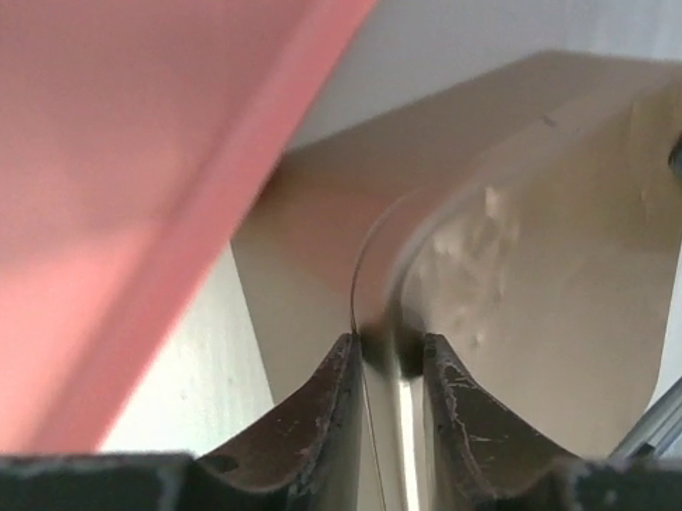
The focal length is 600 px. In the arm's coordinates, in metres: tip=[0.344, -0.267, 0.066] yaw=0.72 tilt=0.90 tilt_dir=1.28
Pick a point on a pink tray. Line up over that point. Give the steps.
Pink tray: at (59, 83)
Spot straight below the gripper: (392, 346)
Gap right in the image ≈ -0.045 m
Gap up in the image ≈ 0.063 m
Image right, in the arm's axes = (cos(yaw), sin(yaw)) = (cos(0.72), sin(0.72)) = (0.752, 0.659)
Image up, in the arm's axes = (-sin(yaw), cos(yaw)) = (-0.659, 0.752)
Move = gap right × image right + gap up × image up = -0.045 × (0.752, 0.659) + 0.063 × (-0.659, 0.752) = (-0.075, 0.018) m
New position = tip + move = (0.344, -0.267) + (-0.075, 0.018) = (0.269, -0.249) m
Distance to move = √((-0.075)² + 0.018²) = 0.077 m
Lined up before the move (within 0.02 m)? 0.077 ≥ 0.02, so no
